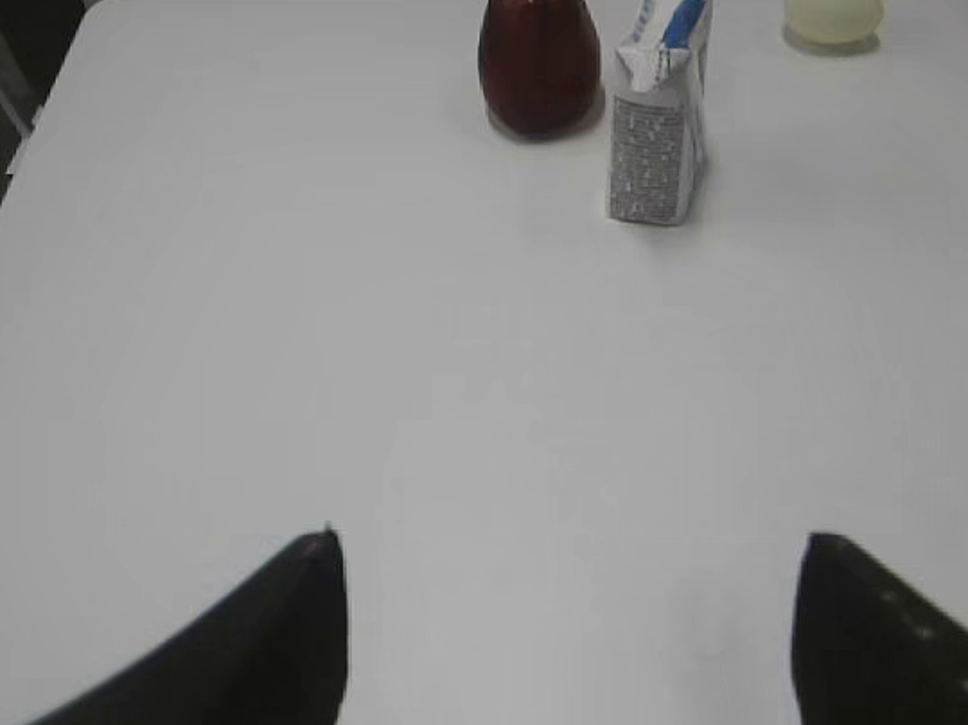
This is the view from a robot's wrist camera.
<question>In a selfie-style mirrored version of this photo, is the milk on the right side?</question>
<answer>No.</answer>
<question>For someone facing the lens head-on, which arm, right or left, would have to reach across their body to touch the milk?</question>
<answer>Right.</answer>
